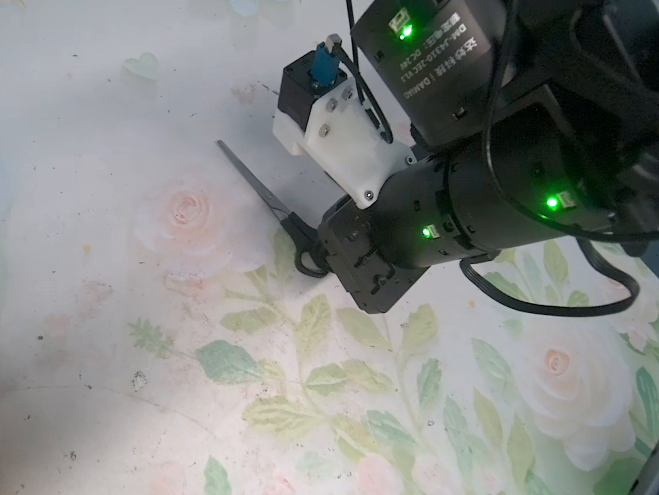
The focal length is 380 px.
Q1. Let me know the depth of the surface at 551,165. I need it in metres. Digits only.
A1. 0.158

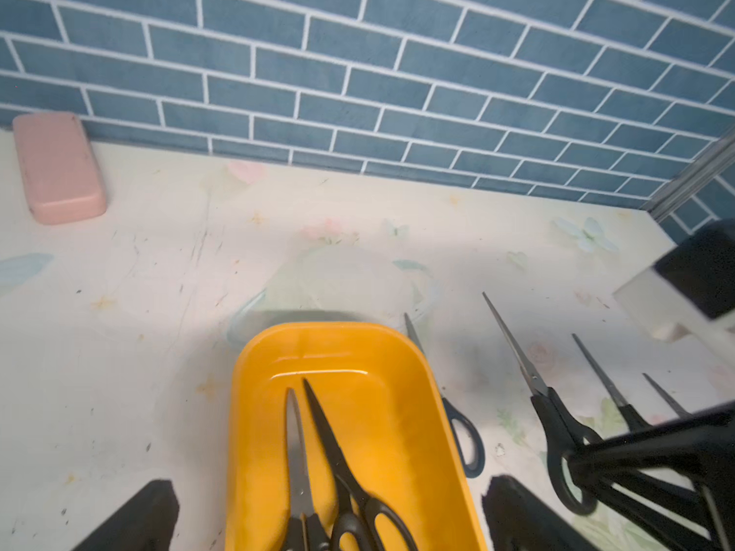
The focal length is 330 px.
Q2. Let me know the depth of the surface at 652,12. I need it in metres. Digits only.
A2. 0.479

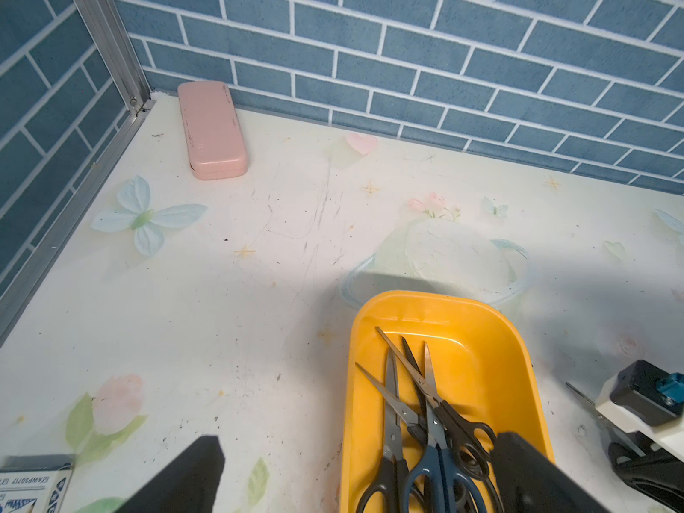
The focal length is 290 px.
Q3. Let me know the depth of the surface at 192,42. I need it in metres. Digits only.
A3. 0.447

